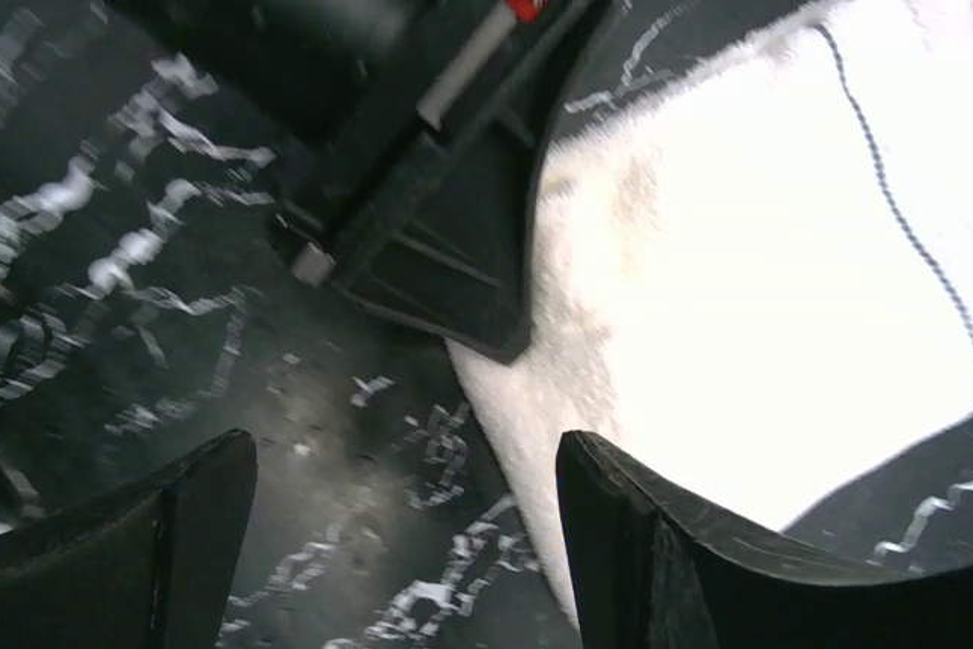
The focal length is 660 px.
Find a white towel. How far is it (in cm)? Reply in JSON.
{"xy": [805, 262], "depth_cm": 22.9}
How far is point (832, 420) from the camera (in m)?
0.235
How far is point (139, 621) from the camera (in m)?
0.088
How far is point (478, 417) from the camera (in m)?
0.246
